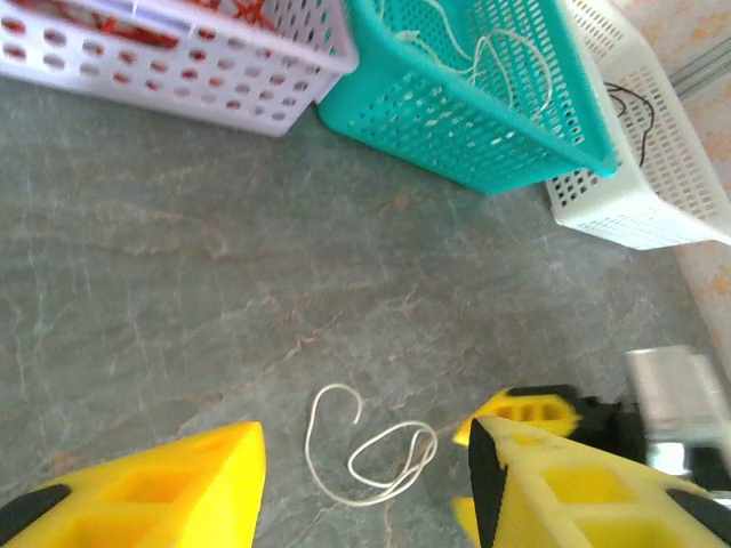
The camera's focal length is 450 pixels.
Of point (112, 476) and point (711, 117), nearest the camera position is point (112, 476).
Of point (35, 136) and point (416, 176), nearest the camera position is point (35, 136).
Of point (418, 135) and point (265, 184), nearest the camera position is point (265, 184).
Point (418, 135) lies at a distance from point (442, 267) of about 4.0 inches.
The camera sees point (442, 267) at a depth of 14.0 inches.
Taking depth into account, point (35, 136) and point (711, 117) are 35.7 inches apart.
distance from point (265, 184) to point (112, 476) is roughly 9.3 inches
